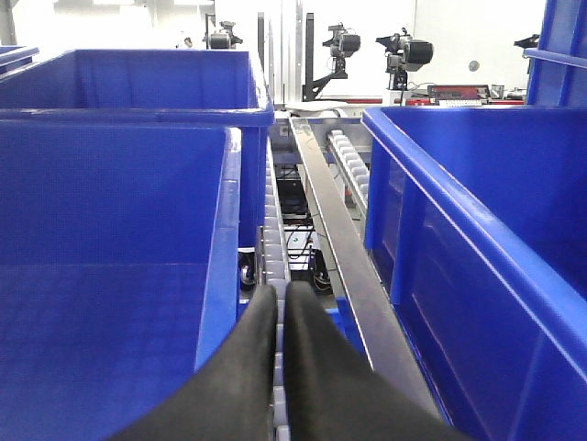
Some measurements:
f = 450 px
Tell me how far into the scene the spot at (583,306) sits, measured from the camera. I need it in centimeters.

19.0

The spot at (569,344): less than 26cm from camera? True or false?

True

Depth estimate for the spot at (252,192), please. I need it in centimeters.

52.1

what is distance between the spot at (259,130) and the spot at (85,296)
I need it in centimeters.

24.0

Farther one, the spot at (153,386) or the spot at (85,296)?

spot at (85,296)

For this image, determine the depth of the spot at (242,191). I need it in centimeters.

51.4

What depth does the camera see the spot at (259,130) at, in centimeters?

48.1

